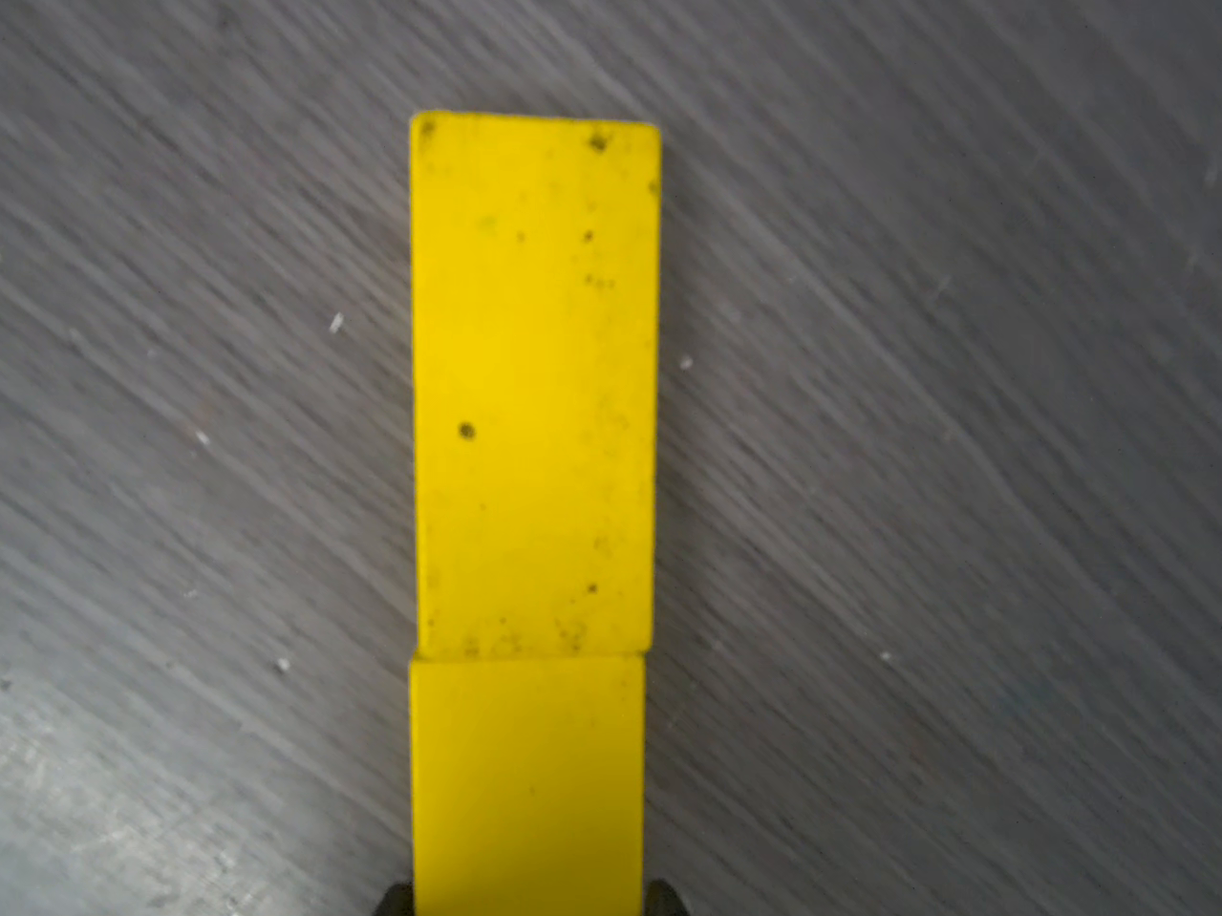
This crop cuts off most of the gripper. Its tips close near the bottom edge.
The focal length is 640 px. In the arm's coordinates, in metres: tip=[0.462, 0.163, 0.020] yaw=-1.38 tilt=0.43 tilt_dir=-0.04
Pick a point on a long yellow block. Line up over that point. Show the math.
Long yellow block: pixel (533, 196)
Going straight down, the gripper lands at: (551, 910)
Offset right in the image ≈ -0.004 m
Offset up in the image ≈ 0.089 m
Image right, in the arm's axes = (cos(yaw), sin(yaw)) = (cos(-1.38), sin(-1.38)) = (0.190, -0.982)
Image up, in the arm's axes = (-sin(yaw), cos(yaw)) = (0.982, 0.190)
Move = offset right · image right + offset up · image up = -0.004 · (0.190, -0.982) + 0.089 · (0.982, 0.190) = (0.087, 0.021) m
Target = tip + move = (0.462, 0.163) + (0.087, 0.021) = (0.549, 0.184) m
Distance to move = √(0.087² + 0.021²) = 0.089 m
Lined up before moving (within 0.02 m)? 0.089 ≥ 0.02, so no
